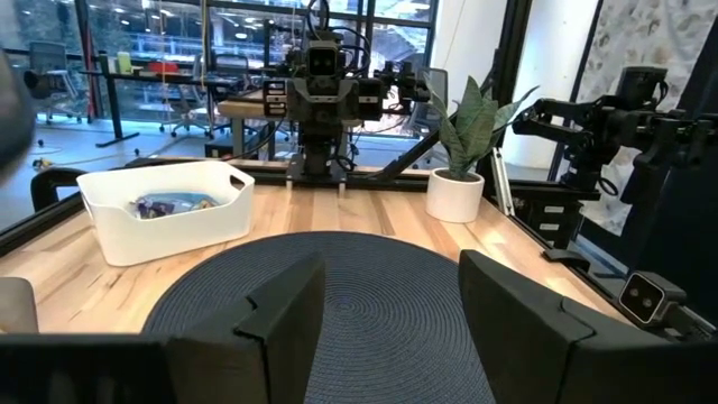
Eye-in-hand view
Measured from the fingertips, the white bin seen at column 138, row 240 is 16.5 inches away.
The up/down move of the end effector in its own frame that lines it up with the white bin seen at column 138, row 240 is 5.1 inches down.
